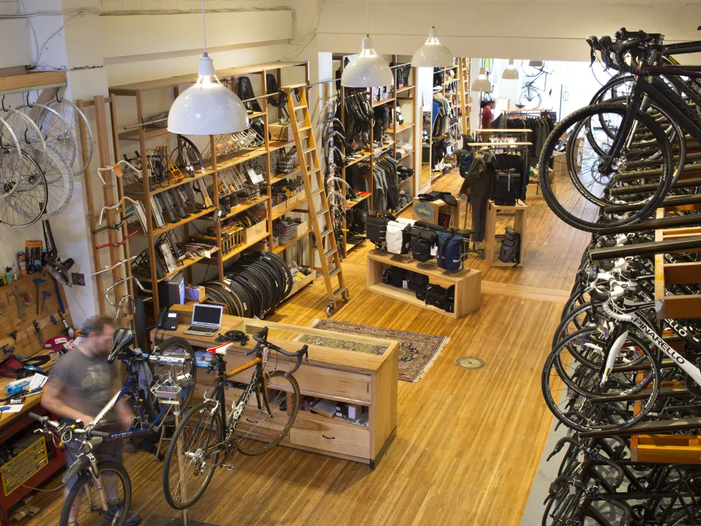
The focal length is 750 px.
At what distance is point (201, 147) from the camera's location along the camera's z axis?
26.0 feet

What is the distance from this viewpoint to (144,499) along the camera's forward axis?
539 centimetres

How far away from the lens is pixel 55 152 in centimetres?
529

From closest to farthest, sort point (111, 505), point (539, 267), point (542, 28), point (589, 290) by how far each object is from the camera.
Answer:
point (589, 290)
point (111, 505)
point (542, 28)
point (539, 267)

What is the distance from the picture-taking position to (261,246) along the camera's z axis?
8.73 meters

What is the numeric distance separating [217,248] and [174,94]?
159 cm

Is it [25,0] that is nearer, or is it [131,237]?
[25,0]

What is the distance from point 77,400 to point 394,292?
16.9ft

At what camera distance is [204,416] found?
5.06 metres

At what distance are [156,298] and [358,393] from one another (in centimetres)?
218

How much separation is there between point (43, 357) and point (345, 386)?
2324 mm

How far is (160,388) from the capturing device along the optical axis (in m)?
4.76

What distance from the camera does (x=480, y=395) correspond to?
6.91m

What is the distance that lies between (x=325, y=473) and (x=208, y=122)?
9.83 feet

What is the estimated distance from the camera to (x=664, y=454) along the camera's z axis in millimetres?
3220

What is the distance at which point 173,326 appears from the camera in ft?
20.4

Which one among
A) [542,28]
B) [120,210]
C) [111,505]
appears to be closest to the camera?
[111,505]

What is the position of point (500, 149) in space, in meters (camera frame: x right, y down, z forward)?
(2.43, -1.84, 12.18)

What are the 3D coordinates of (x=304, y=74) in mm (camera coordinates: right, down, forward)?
(-562, -2306, 9162)

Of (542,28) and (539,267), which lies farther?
(539,267)

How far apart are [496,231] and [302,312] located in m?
4.18

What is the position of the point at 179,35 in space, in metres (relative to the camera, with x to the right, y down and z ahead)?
(-1.69, -2.25, 7.37)

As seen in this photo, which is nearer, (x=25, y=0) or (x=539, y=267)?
(x=25, y=0)
